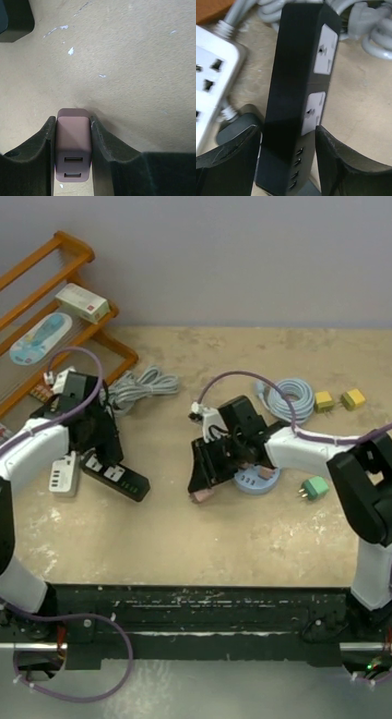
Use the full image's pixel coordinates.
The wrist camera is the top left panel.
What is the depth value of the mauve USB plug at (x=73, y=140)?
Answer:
12.2 cm
